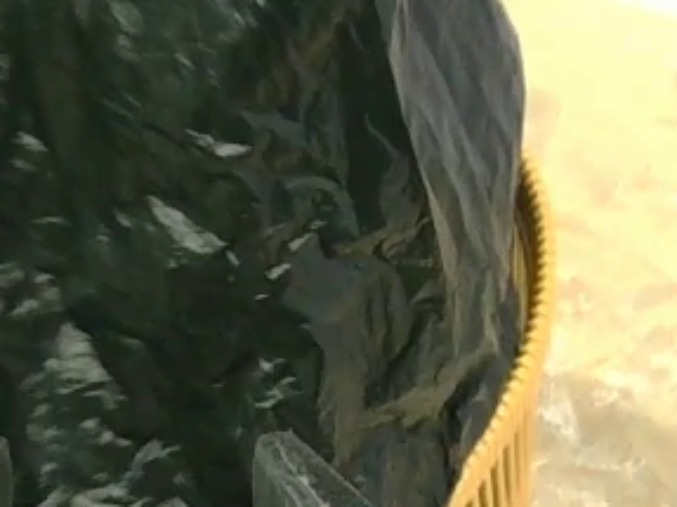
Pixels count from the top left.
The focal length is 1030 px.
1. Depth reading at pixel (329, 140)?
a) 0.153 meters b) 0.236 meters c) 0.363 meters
a
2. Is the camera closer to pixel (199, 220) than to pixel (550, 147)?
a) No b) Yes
b
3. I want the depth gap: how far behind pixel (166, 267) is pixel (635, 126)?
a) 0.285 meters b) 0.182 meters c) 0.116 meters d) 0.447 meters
d
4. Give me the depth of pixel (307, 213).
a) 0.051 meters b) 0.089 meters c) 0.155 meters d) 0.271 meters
c
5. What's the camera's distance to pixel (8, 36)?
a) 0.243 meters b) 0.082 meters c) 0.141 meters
c
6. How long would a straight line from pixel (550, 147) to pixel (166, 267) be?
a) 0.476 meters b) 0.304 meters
a
